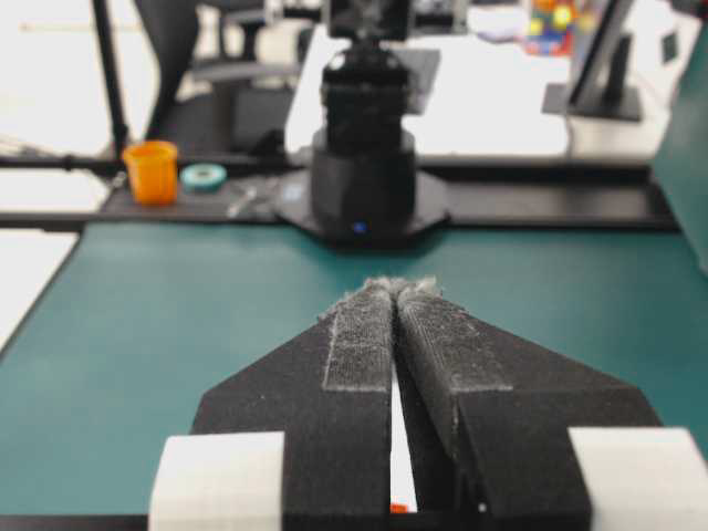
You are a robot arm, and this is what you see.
Tell me the width of the orange cup @ column 151, row 160 in the real world.
51 mm
Work out how long the orange cup @ column 151, row 160 is.
75 mm
